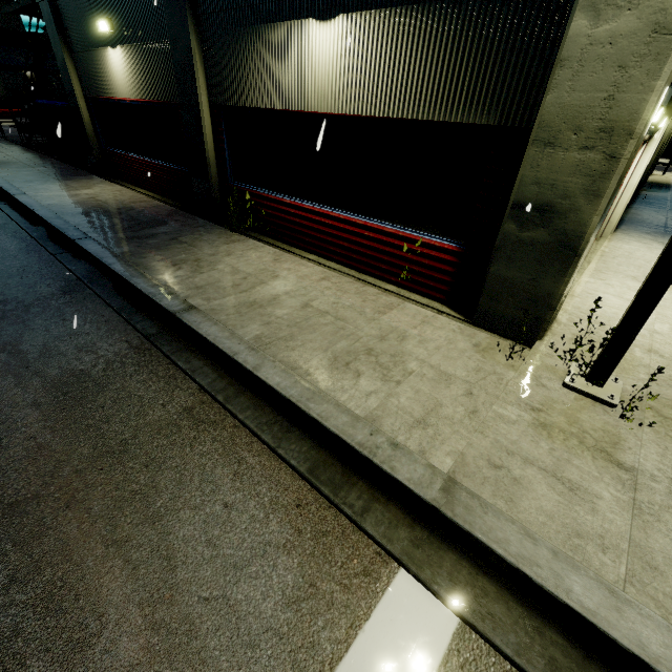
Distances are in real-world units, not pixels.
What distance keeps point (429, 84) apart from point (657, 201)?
17639mm

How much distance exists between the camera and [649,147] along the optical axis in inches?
343

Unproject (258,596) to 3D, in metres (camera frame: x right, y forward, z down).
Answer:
(-0.52, 2.27, 1.76)

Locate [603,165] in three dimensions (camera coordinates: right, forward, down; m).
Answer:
(2.84, 3.57, -1.81)

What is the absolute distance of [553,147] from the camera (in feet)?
12.4

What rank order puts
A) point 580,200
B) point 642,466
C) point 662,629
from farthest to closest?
point 580,200
point 642,466
point 662,629

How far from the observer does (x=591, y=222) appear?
381 cm

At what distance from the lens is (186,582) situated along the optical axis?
2311 mm

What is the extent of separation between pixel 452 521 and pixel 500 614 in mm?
580

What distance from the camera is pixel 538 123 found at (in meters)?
3.79

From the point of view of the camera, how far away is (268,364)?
12.7 feet

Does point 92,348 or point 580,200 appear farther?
point 92,348

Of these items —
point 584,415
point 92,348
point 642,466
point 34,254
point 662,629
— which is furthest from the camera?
point 34,254

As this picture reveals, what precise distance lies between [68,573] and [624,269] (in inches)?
399

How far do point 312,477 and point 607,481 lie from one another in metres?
2.53

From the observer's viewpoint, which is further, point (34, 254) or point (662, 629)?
point (34, 254)

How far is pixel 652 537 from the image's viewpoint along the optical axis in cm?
250

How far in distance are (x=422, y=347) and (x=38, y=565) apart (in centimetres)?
408

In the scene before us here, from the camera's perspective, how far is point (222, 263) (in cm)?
633

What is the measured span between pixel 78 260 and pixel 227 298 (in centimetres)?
366

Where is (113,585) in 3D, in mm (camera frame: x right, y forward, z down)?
(-1501, 2271, 1686)

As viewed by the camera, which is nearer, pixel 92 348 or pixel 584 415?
pixel 584 415

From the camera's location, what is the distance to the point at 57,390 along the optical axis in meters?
3.73
